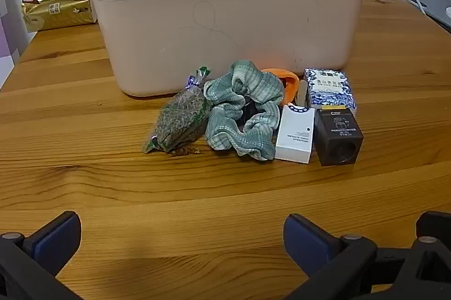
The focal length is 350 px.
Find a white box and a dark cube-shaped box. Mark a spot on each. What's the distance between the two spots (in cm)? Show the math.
White box: at (295, 133), depth ~ 29.3 cm
Dark cube-shaped box: at (339, 136), depth ~ 26.2 cm
Difference across the image ~ 2.9 cm
Depth difference = 29.3 - 26.2 = 3.1 cm
Total distance = sqrt(difference across the image**2 + depth difference**2) = sqrt(2.9**2 + 3.1**2) = 4.2 cm
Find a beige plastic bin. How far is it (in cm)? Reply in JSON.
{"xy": [229, 27], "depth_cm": 31.3}
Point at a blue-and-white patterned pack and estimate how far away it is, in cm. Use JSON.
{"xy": [328, 87], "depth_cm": 32.7}
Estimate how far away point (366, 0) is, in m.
0.58
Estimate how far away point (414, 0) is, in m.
0.67
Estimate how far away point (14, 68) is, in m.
0.47
